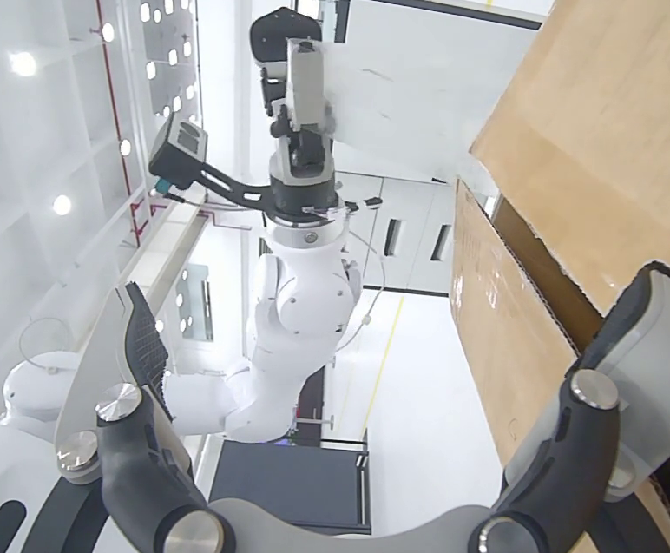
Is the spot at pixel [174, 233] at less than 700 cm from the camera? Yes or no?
Yes
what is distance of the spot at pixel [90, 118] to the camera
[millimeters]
5200 mm
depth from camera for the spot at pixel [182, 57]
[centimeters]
574.1 cm
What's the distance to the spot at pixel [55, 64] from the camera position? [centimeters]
453.1 cm
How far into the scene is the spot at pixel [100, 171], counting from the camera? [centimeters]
550.9 cm
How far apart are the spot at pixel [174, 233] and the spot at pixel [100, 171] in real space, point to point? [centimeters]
123.0 cm
